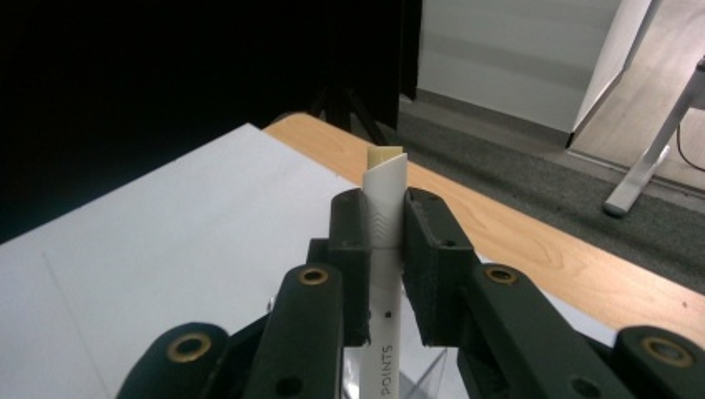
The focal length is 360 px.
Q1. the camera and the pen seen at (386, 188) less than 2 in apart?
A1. Nope

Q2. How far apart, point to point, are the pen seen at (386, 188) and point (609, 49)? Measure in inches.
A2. 66.7

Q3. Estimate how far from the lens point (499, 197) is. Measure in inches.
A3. 52.7

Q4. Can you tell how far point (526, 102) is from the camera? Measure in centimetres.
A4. 154.7

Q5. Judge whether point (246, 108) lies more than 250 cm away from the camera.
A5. Nope

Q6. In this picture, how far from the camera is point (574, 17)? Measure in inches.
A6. 50.0

